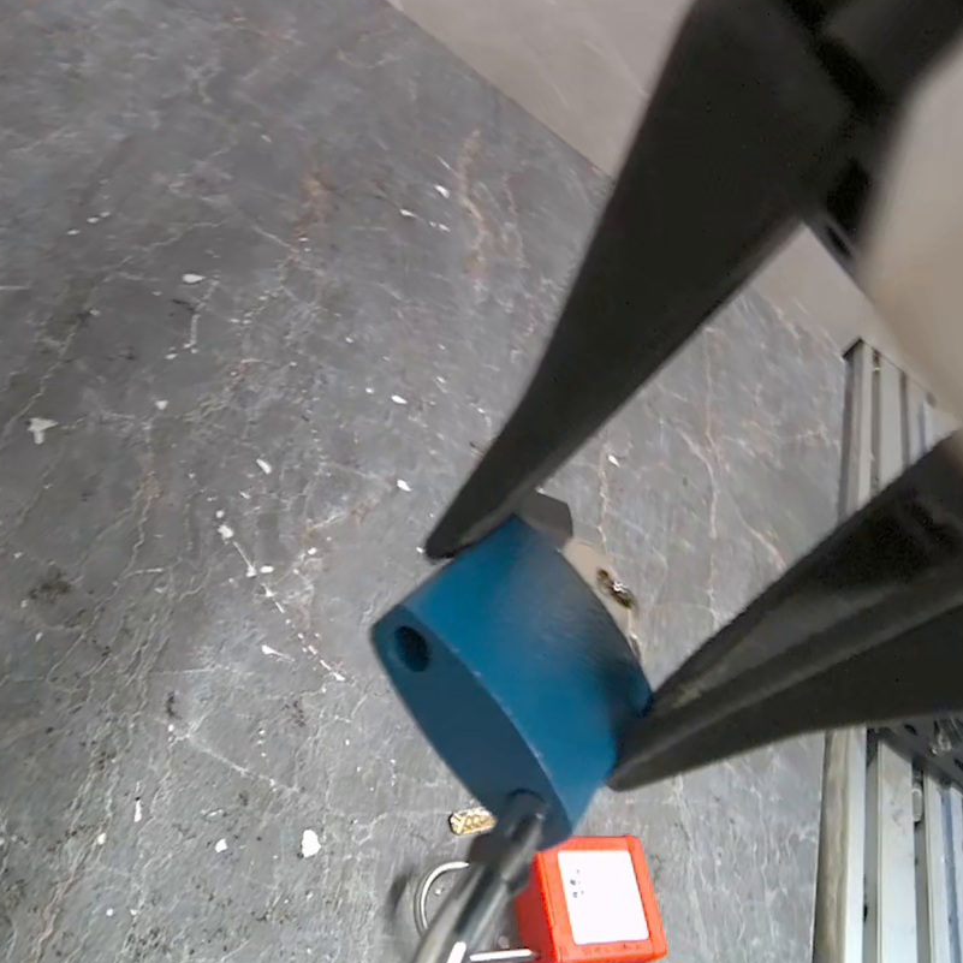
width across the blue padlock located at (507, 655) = 35mm
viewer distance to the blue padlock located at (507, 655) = 107mm
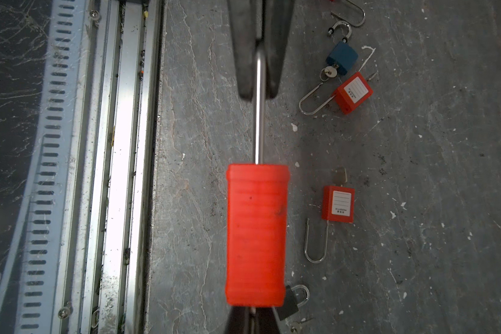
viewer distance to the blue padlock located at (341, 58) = 312mm
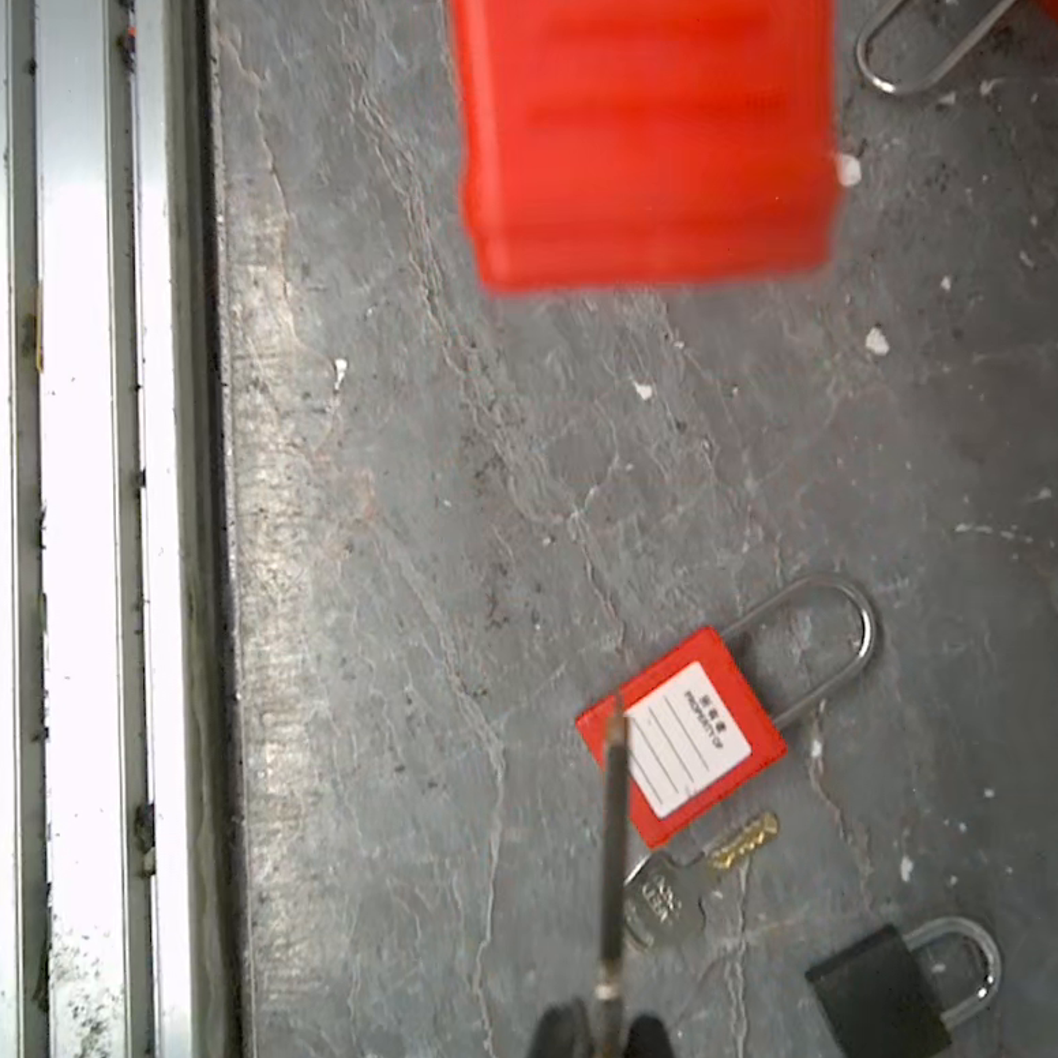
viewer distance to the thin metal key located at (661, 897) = 260mm
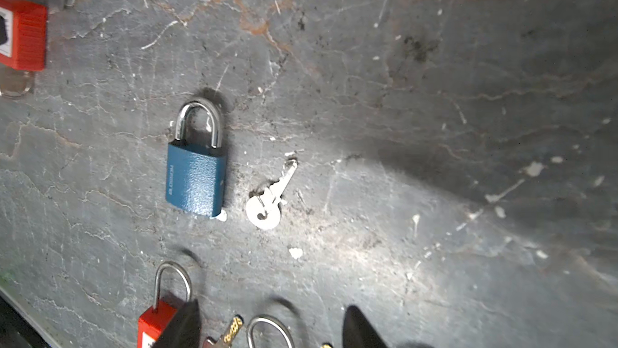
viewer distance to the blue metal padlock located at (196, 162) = 174mm
